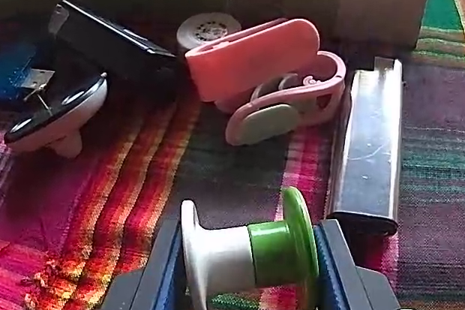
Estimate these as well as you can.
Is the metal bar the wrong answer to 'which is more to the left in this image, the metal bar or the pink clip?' yes
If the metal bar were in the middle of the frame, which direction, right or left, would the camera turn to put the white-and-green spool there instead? left
